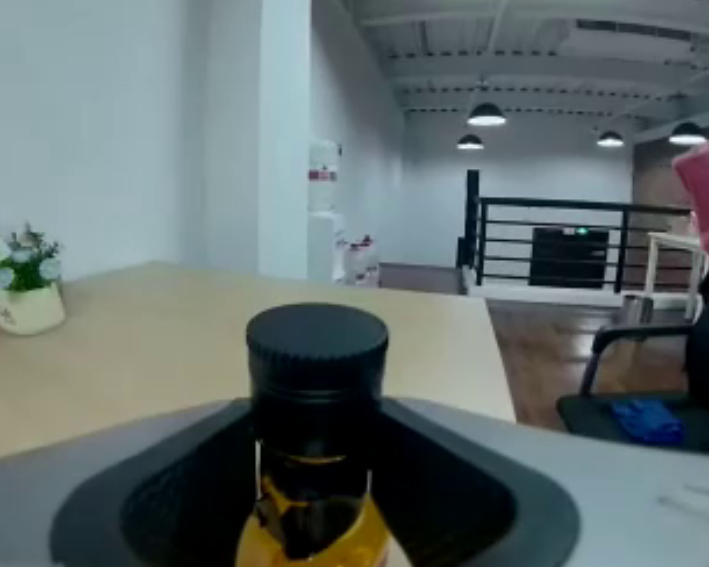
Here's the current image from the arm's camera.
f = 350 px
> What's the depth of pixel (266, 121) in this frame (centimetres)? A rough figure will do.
118 cm
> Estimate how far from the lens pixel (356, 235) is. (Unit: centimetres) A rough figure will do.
342 cm
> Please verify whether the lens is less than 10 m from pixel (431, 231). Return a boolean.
true
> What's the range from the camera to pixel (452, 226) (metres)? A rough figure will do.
4.80 m
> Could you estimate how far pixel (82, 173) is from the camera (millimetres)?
718 mm
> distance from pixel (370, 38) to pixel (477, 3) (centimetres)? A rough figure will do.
136 cm
